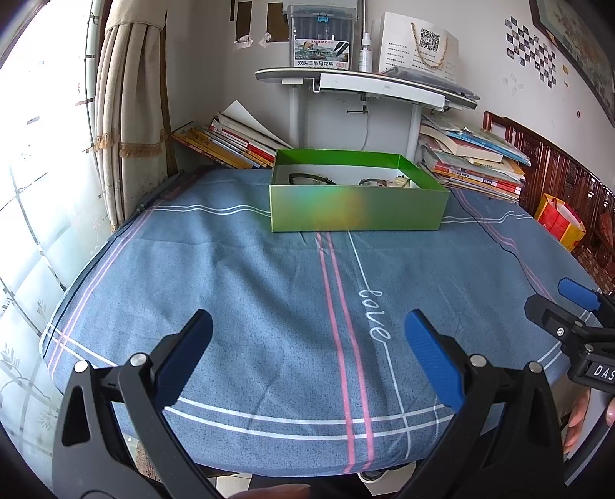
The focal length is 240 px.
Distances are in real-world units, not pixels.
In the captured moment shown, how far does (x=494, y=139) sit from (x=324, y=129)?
0.498 m

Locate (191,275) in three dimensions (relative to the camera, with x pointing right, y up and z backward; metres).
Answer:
(-0.141, -0.039, -0.264)

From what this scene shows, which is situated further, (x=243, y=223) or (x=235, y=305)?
(x=243, y=223)

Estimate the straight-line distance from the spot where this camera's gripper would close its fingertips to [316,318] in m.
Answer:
0.101

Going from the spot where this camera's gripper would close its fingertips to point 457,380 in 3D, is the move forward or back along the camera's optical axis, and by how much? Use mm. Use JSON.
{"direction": "back", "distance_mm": 75}

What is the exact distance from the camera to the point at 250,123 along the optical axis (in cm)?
48.3

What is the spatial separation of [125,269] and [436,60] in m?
0.799

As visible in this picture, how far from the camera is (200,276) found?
10.32 inches

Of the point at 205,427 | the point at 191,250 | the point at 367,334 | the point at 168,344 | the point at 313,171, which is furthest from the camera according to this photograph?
the point at 313,171

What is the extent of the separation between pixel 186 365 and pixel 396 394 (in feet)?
0.541

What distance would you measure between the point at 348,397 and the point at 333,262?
0.169 metres

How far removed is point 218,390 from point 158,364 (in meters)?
0.125

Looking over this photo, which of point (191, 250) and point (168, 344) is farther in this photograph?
point (191, 250)

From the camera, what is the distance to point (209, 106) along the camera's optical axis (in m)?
0.576

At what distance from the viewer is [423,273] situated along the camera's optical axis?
277mm

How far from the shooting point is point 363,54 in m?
0.415

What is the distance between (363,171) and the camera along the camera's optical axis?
491 mm

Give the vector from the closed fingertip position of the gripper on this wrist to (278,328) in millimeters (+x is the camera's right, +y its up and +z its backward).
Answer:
(-27, -45, -81)

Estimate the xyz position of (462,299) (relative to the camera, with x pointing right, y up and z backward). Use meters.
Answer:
(0.189, -0.068, -0.237)

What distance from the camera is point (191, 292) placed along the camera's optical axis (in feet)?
0.791

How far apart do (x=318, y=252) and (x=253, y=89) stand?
54.8 centimetres

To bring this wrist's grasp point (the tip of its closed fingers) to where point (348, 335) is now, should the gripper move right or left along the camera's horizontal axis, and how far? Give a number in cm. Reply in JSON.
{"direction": "right", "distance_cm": 3.9}

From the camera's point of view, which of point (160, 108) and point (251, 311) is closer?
point (251, 311)

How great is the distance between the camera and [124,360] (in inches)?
6.26

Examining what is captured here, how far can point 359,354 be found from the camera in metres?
0.190

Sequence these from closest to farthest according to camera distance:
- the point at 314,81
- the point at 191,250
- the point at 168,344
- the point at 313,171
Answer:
the point at 168,344 → the point at 191,250 → the point at 314,81 → the point at 313,171

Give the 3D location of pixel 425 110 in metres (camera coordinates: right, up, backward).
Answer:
(0.342, 0.383, -0.541)
